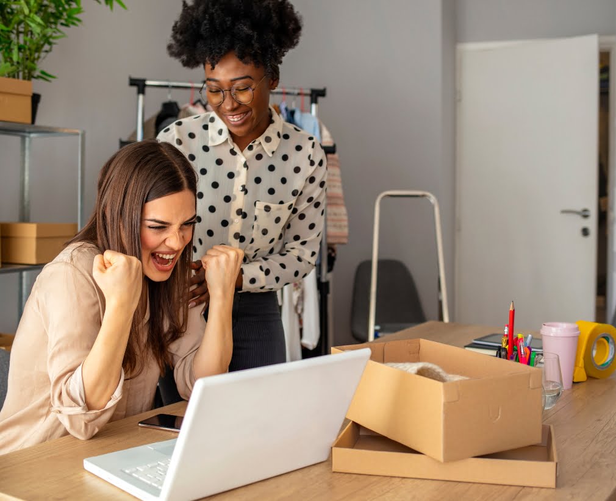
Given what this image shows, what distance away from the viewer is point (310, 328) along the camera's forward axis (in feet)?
10.6

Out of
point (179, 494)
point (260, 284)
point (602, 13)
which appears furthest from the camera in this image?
point (602, 13)

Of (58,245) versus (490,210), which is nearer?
(58,245)

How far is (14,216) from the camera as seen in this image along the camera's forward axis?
3.14 m

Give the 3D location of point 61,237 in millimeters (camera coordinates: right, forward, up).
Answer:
(-965, 2750, 51)

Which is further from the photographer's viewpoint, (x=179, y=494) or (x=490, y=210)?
(x=490, y=210)

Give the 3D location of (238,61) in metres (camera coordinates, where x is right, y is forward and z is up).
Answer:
(-0.17, 1.76, 0.47)

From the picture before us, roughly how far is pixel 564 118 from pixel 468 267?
1117 millimetres

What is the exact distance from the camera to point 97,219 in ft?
4.46

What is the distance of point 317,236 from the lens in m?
2.03

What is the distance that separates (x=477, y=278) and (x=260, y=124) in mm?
3061

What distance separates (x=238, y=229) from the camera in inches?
75.5

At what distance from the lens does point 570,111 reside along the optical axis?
4367 mm

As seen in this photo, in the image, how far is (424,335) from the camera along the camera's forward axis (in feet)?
6.79

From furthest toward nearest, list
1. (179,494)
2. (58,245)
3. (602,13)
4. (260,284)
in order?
1. (602,13)
2. (58,245)
3. (260,284)
4. (179,494)

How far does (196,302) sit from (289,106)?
9.38ft

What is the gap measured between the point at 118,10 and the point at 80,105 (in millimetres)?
568

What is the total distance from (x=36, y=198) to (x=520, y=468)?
283 cm

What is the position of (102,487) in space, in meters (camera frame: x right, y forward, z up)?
(-0.28, 0.96, -0.32)

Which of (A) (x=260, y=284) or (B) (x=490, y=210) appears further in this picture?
(B) (x=490, y=210)

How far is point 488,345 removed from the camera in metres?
1.82

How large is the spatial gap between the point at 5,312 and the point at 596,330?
2.46 meters

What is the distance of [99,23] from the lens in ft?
11.4
